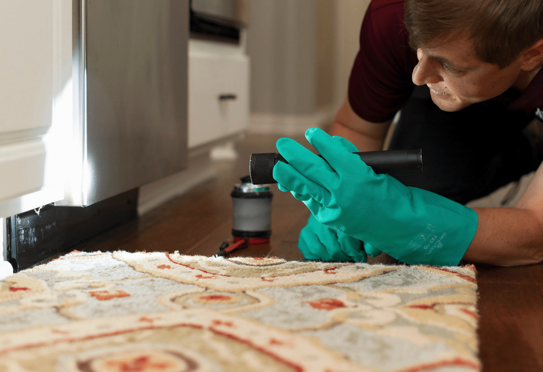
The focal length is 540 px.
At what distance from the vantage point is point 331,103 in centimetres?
485

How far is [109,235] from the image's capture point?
46.6 inches

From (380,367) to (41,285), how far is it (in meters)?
0.48

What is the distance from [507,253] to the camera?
901mm

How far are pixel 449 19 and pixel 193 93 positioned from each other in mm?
1102

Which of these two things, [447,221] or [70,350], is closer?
[70,350]

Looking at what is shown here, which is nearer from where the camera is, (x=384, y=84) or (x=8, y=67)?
(x=8, y=67)

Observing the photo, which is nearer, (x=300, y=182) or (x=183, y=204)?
(x=300, y=182)

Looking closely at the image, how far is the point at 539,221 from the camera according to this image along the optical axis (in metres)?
0.89

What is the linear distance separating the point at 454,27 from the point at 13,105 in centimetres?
61

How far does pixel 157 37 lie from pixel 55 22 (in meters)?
0.39

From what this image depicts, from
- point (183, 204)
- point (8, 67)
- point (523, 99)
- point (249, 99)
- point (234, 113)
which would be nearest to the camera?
point (8, 67)

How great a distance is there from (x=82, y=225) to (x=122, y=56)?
1.16 feet

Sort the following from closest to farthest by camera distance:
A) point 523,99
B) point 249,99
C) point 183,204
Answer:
point 523,99
point 183,204
point 249,99

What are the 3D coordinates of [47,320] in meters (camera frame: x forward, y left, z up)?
(0.60, 0.25, -0.15)

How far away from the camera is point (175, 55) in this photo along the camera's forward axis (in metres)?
1.35

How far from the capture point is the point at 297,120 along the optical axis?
4168 mm

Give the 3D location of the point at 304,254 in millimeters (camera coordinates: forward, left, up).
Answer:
(962, -59, -122)

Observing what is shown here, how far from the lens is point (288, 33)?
4.05 m

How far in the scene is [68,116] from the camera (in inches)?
35.5

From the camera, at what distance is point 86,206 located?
38.5 inches

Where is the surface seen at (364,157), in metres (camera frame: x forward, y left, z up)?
(0.77, -0.13, 0.04)

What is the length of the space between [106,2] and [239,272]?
539 millimetres
